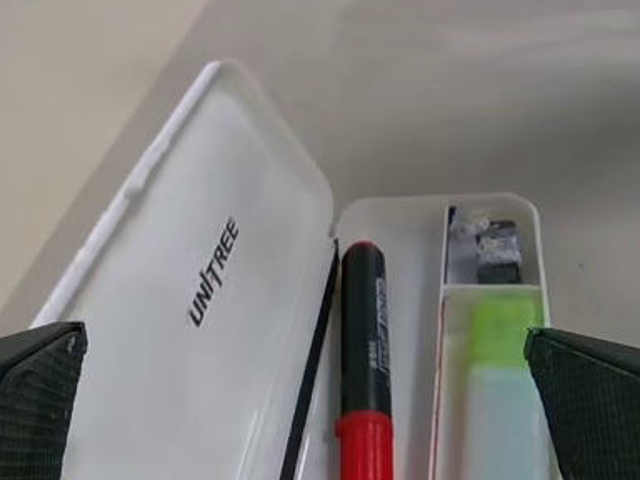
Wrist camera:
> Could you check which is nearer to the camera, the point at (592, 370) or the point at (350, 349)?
the point at (592, 370)
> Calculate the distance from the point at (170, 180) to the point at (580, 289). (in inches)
6.6 inches
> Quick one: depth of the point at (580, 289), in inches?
10.7 inches
